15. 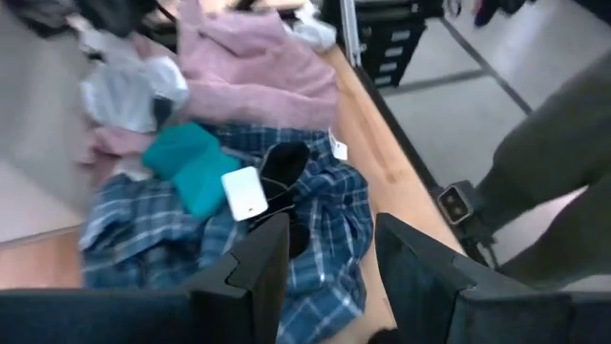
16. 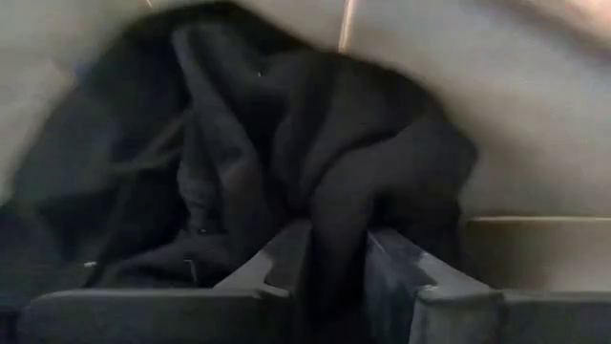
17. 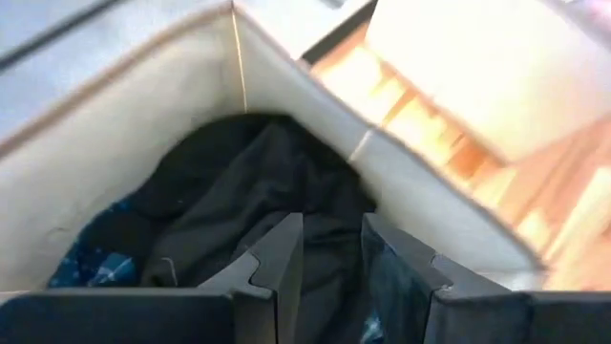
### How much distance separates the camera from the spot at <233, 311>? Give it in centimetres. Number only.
3.4

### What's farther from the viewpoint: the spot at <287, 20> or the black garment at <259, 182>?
spot at <287, 20>

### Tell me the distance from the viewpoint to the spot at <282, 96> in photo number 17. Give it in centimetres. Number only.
24.6

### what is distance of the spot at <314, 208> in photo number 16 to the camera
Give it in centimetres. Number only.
9.6

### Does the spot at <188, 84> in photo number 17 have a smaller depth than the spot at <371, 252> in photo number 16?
no

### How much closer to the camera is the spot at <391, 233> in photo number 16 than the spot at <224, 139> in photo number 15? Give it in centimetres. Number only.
31.4

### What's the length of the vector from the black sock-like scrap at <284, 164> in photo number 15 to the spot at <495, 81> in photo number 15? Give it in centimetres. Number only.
215.9

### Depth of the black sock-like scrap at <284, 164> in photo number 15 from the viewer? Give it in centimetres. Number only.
34.8

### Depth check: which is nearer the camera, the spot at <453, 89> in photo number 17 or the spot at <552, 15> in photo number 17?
spot at <552, 15> in photo number 17

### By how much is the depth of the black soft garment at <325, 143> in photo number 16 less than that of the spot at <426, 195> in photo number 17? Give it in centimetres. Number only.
10.9

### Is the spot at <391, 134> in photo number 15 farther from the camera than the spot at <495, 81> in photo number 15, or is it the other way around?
spot at <495, 81> in photo number 15

